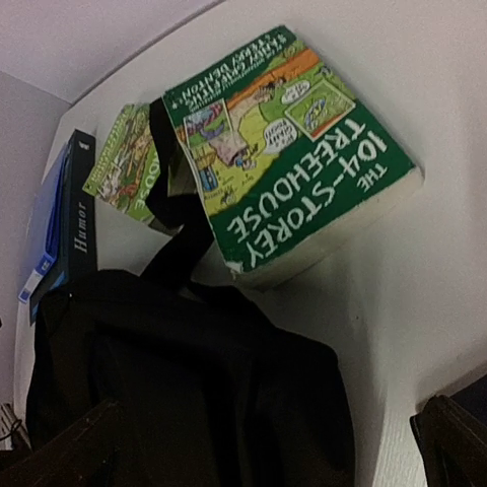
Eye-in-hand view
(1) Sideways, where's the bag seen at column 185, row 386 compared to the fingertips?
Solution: 5.6 cm left.
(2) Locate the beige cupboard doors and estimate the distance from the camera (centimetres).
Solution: Can't see any beige cupboard doors.
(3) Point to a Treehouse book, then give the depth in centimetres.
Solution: column 286, row 152, 23.1 cm
